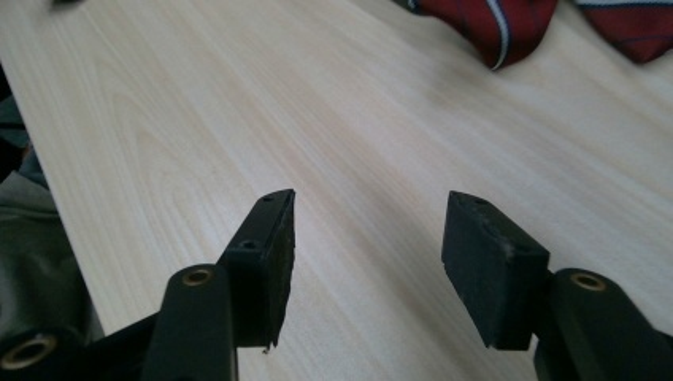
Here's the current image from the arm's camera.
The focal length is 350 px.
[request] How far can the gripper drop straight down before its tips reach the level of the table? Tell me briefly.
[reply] The drop is 43 mm.
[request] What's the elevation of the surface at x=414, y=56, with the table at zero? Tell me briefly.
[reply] It's 0 mm up.
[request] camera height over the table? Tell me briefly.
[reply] The camera is at 151 mm.
